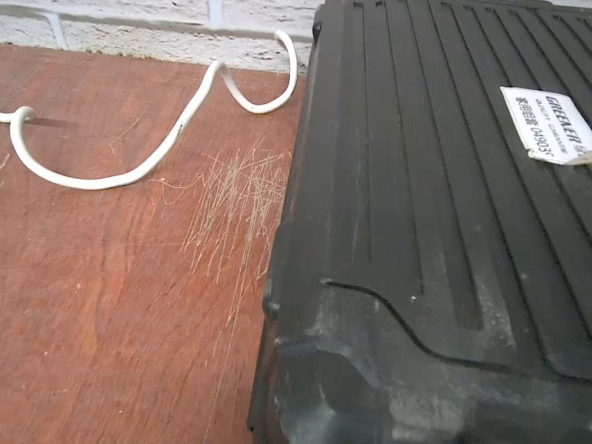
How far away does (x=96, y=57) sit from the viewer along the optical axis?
372mm

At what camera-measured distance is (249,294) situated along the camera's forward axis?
0.202 m

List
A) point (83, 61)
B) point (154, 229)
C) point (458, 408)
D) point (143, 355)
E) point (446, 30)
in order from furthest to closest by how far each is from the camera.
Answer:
point (83, 61) > point (446, 30) > point (154, 229) > point (143, 355) > point (458, 408)

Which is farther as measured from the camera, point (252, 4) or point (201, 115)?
point (252, 4)

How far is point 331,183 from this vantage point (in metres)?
0.154

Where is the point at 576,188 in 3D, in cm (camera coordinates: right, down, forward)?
(11.8, -1.2, 16.2)

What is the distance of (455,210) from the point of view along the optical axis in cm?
14.8

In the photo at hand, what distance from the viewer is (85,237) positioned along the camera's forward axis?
22.4 centimetres

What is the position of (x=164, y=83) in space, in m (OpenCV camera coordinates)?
(-0.117, -0.113, 0.346)

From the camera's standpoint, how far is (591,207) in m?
0.155

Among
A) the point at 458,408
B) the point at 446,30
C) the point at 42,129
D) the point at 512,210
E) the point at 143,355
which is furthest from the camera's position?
the point at 42,129

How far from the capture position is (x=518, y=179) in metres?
0.164

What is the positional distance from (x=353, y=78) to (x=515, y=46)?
4.96 inches

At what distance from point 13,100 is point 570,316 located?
1.304 feet

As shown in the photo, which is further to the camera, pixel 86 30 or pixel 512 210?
pixel 86 30

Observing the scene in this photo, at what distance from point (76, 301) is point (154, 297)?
41 mm

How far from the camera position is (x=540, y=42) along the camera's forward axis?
0.267m

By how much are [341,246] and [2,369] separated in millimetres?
168

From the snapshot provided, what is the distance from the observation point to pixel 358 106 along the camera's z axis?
0.637ft

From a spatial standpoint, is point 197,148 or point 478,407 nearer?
point 478,407

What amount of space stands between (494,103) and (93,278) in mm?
233

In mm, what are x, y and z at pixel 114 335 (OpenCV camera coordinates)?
(-91, 53, 184)

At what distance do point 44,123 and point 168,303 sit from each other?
7.81 inches
